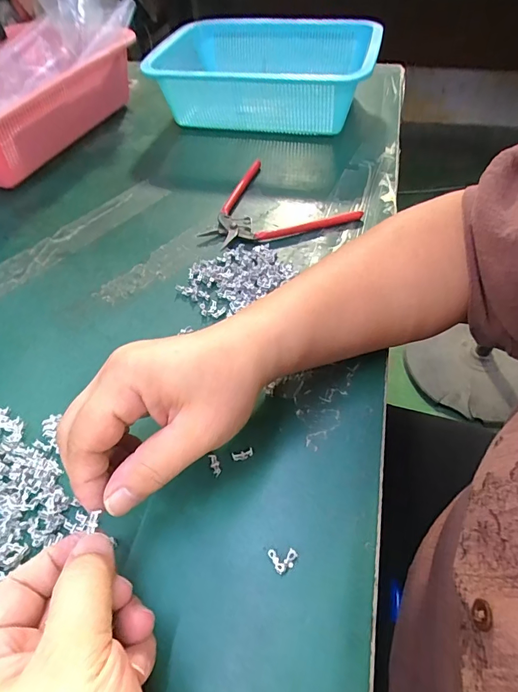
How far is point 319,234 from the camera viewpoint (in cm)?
37.3

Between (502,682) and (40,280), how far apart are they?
1.320ft

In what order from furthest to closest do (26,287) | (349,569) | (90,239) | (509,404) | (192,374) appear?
(509,404)
(90,239)
(26,287)
(349,569)
(192,374)

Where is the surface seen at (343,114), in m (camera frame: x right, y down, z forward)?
(0.094, -0.259, 0.456)

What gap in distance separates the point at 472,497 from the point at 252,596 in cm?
12.8

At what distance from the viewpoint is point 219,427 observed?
0.628 ft

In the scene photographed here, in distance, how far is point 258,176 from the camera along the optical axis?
447 mm

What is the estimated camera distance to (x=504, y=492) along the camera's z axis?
199 millimetres

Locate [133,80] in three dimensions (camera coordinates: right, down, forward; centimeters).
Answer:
(-18.7, -39.4, 60.5)

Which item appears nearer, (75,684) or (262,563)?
(75,684)

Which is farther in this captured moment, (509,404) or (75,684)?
(509,404)

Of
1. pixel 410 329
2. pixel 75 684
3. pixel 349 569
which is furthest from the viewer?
pixel 410 329

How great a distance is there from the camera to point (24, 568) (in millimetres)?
176

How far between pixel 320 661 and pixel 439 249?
238mm

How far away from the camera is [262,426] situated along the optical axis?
0.263 metres

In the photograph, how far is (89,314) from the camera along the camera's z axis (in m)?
0.336

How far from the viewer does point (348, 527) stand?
22.1 cm

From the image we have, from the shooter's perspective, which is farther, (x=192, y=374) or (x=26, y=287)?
(x=26, y=287)

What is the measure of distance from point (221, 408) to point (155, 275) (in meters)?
0.203

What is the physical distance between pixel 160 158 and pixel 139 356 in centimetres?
38.6

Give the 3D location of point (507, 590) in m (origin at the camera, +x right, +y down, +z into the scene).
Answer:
(0.112, 0.110, 0.184)

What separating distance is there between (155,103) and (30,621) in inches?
23.58

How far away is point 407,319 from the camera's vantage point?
0.259 meters
